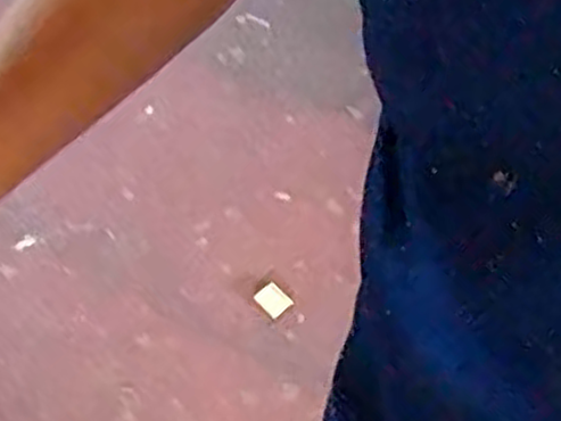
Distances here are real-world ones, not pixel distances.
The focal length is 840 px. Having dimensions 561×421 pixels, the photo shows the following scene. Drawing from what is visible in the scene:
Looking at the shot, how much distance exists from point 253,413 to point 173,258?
48.0 centimetres

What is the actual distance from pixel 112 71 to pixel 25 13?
5.3 centimetres

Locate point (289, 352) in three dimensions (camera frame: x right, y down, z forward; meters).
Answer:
(0.017, 0.263, 1.571)

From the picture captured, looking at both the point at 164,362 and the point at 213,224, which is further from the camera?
the point at 213,224

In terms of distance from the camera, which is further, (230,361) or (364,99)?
(364,99)

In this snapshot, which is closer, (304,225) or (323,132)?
(304,225)

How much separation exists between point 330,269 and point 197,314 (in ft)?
0.902

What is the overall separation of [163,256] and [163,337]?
0.931ft

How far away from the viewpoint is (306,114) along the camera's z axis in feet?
6.708

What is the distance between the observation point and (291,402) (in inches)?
59.24

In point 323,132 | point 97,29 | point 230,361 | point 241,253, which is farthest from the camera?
point 323,132

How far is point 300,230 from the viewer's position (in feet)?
5.775

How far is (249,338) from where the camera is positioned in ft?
5.277

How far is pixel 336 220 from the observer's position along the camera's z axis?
1.762 meters

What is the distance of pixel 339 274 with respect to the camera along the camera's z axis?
1.660m

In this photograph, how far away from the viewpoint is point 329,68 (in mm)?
2070

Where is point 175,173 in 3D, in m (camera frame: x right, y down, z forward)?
(-0.235, -0.084, 1.910)

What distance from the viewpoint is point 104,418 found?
1.487 meters

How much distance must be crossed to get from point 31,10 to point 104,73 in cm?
4.9

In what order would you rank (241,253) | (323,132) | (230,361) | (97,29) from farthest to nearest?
(323,132), (241,253), (230,361), (97,29)

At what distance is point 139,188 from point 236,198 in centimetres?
22.0

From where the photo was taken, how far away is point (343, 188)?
1.825m

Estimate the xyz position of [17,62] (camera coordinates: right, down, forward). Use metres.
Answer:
(-0.136, -0.077, 0.441)
